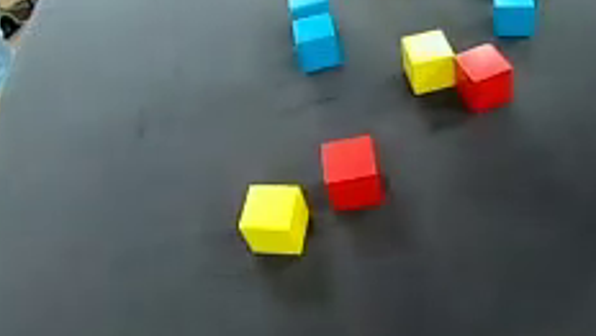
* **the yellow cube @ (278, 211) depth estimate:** 302 millimetres.
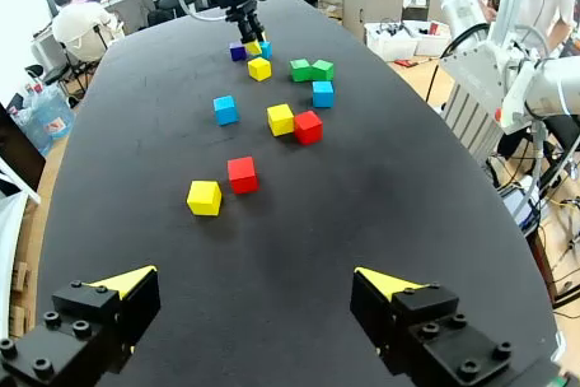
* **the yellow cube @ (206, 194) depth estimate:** 302 millimetres.
